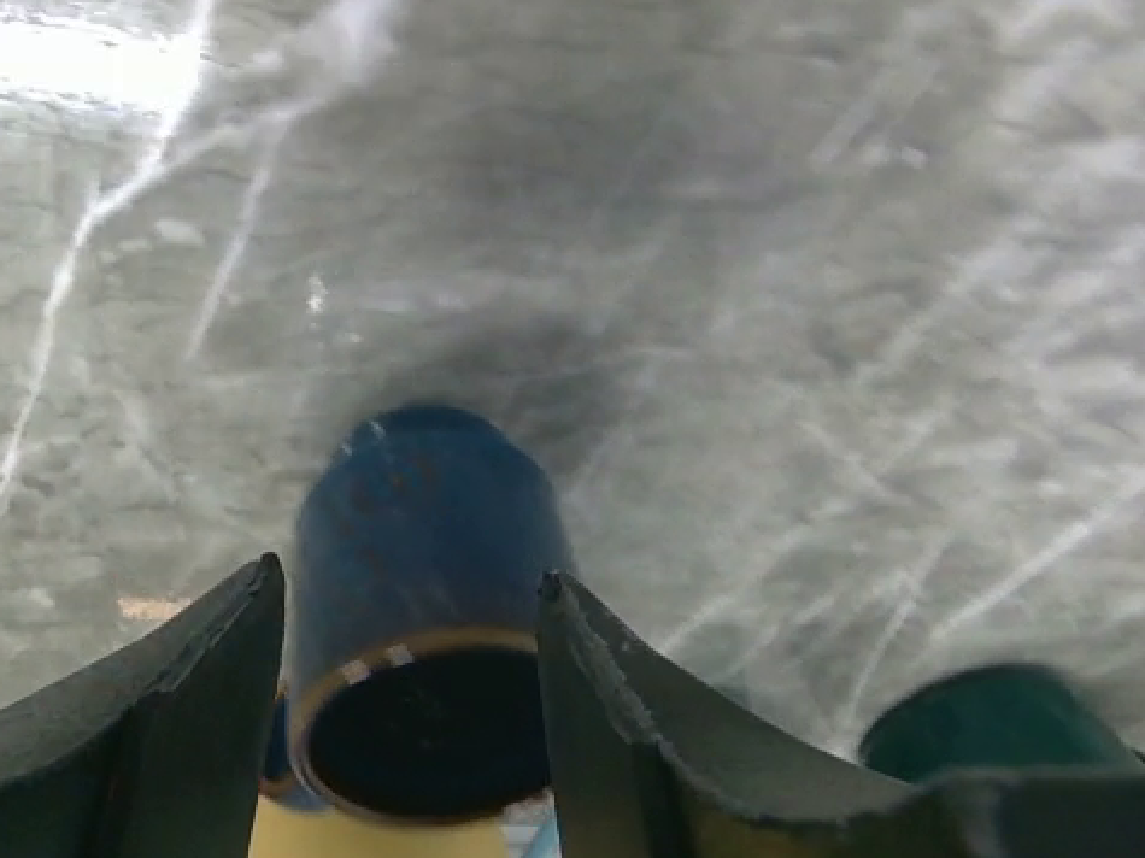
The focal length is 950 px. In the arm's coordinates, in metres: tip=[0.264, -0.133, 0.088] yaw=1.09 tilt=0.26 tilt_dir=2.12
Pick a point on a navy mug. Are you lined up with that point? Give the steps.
Navy mug: pixel (432, 538)
Spot straight below the gripper: (376, 327)
Offset right in the image ≈ 0.007 m
Offset up in the image ≈ -0.017 m
Image right, in the arm's axes = (cos(yaw), sin(yaw)) = (cos(1.09), sin(1.09)) = (0.462, 0.887)
Image up, in the arm's axes = (-sin(yaw), cos(yaw)) = (-0.887, 0.462)
Move = offset right × image right + offset up × image up = 0.007 × (0.462, 0.887) + (-0.017) × (-0.887, 0.462) = (0.018, -0.002) m
Target = tip + move = (0.264, -0.133) + (0.018, -0.002) = (0.282, -0.135) m
Distance to move = √(0.018² + (-0.002)²) = 0.018 m
Lined up (within 0.02 m)? 0.018 < 0.02, so yes
